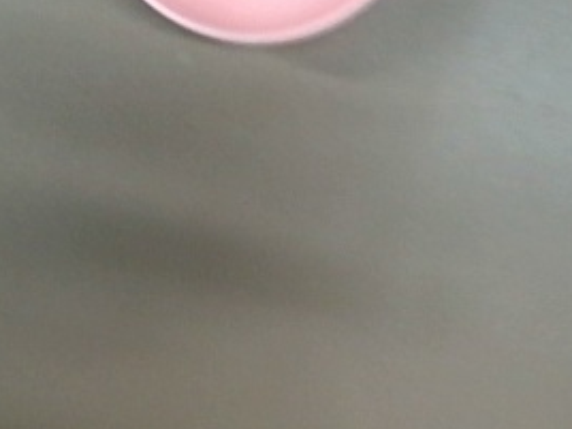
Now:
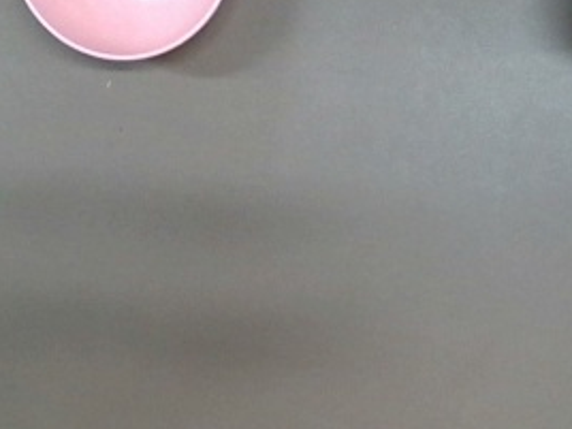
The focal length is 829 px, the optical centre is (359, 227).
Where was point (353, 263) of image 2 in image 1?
[480, 369]
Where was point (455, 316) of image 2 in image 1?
out of view
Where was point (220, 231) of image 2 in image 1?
[306, 293]
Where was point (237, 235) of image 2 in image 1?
[328, 303]
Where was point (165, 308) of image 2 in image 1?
[208, 383]
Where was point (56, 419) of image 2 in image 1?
out of view
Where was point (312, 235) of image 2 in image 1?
[432, 322]
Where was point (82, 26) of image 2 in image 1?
out of view
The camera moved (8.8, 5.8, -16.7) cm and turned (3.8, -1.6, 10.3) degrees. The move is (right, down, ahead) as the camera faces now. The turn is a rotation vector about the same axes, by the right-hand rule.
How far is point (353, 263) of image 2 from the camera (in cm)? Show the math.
Same point in image 1: (480, 369)
Lens distortion: small
With the camera's turn undone = (480, 369) rotated by (-3.8, 1.6, -10.3) degrees = (534, 400)
Parallax in x = 534 - 353 = 181 px
Pixels from centre = 534 - 359 = 175 px
Depth = (focal length * move right - pixels from centre * move ahead) / parallax = (829 * 8.8 - 175 * (-16.7)) / 181 = (7295.2 - (-2922.5)) / 181 = 10217.7 / 181 = 56.5 cm
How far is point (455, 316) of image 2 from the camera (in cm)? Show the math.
Same point in image 1: out of view, so can't triangulate
Depth ≈ 56.2 cm
